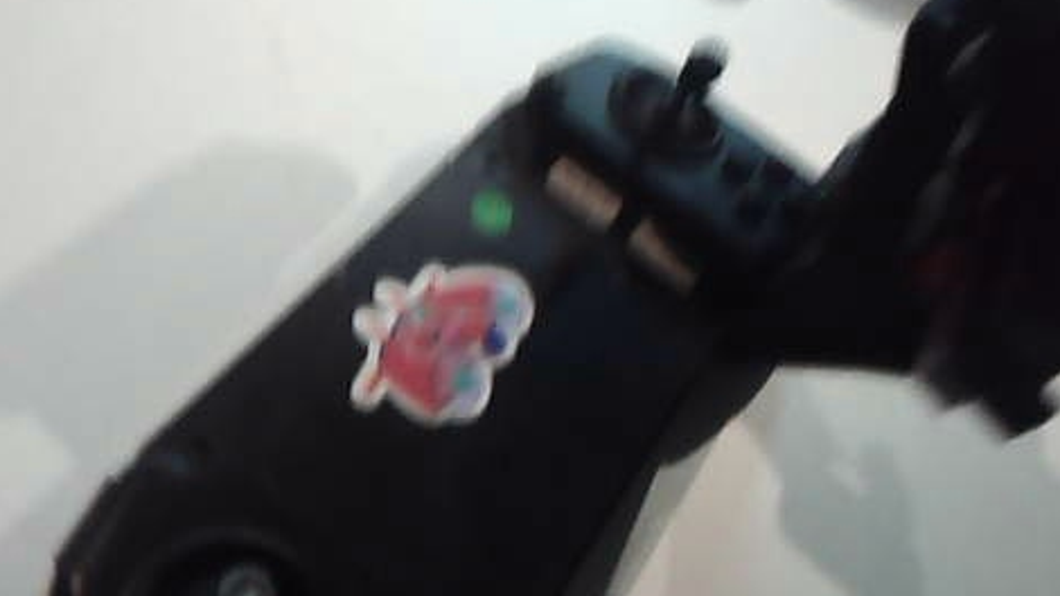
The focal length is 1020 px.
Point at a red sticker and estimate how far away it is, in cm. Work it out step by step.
Location: (445, 339)
Edge pixels: (358, 342), (516, 348)
Apparent span = √((516 - 358)² + (348 - 342)²) = 158 px
Actual span ≈ 3.5 cm
Depth = focal length · actual span / apparent span = 1020 · 3.5 / 158 = 22.6 cm
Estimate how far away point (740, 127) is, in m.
0.267
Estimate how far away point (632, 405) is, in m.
0.227
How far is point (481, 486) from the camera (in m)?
0.205
